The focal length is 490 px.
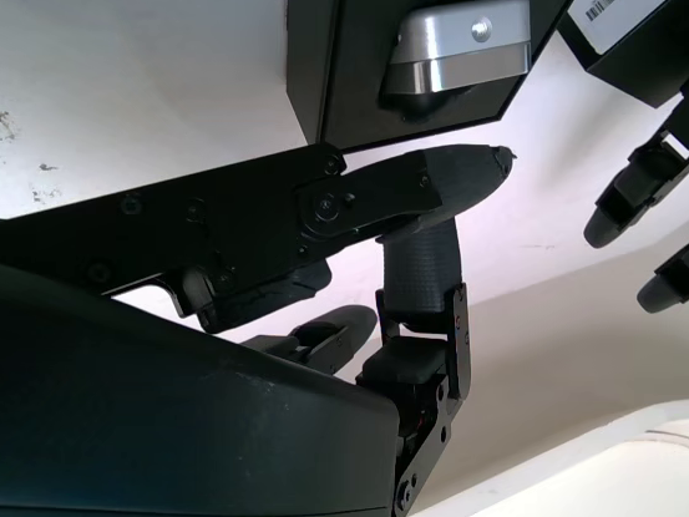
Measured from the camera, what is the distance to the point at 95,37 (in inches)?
6.44

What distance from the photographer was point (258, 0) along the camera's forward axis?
0.564 feet

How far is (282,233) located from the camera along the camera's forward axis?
0.088 metres

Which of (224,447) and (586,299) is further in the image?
(586,299)

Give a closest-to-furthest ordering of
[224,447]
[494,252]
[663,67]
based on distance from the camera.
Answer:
[224,447] → [663,67] → [494,252]

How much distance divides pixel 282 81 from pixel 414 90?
0.074m

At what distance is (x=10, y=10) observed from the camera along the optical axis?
14.8 cm

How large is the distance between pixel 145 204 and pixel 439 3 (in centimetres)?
11.3

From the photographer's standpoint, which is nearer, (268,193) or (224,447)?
(224,447)

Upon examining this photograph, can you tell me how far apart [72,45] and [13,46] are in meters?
0.016

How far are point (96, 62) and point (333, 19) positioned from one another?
87 millimetres

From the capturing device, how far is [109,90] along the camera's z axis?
18.3 centimetres

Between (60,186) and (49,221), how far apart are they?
0.556ft

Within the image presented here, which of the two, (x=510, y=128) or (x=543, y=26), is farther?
(x=510, y=128)

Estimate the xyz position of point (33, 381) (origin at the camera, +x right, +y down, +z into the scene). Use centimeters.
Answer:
(-3.1, 1.2, 4.9)

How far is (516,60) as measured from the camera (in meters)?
0.154

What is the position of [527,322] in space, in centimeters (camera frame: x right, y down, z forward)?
(36.2, 12.6, 94.9)

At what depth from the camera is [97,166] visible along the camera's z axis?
21.5 cm

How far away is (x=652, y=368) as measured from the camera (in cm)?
97.4

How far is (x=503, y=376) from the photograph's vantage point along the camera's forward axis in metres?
0.933

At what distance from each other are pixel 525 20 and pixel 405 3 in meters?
0.039

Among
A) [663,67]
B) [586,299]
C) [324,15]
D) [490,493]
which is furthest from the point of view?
[586,299]

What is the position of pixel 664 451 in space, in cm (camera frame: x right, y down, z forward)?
(62.4, 37.6, 90.8)
